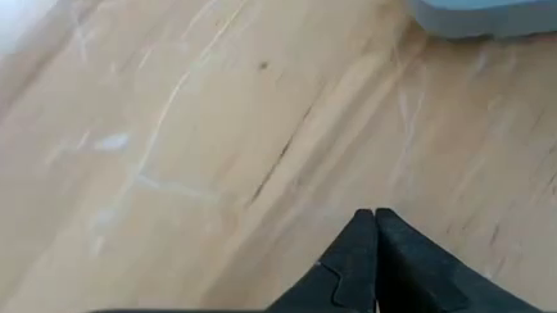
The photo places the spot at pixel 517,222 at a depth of 10.2cm.
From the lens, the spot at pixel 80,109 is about 14.4cm away.
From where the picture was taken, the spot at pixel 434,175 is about 11.1cm away.
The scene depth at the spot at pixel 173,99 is 13.7cm.
